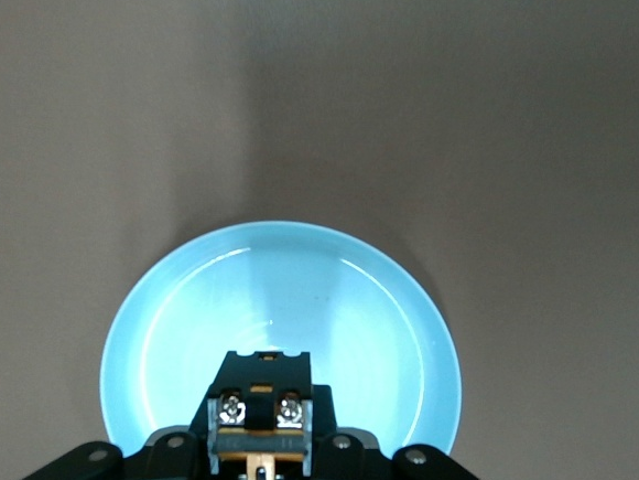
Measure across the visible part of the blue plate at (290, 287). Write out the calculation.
Physical span ≈ 17.4 cm
Opposite edges: (107, 338), (451, 338)
Span in the image = 451 − 107 = 344 px
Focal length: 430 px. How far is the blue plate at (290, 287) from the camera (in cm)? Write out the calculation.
Distance = focal length × physical span ÷ span in the image = 430 × 17.4 ÷ 344 = 21.7 cm
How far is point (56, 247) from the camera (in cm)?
22.6
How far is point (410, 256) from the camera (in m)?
0.219
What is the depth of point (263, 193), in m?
0.216
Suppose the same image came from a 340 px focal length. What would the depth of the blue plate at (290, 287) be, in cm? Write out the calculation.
Distance = focal length × physical span ÷ span in the image = 340 × 17.4 ÷ 344 = 17.2 cm
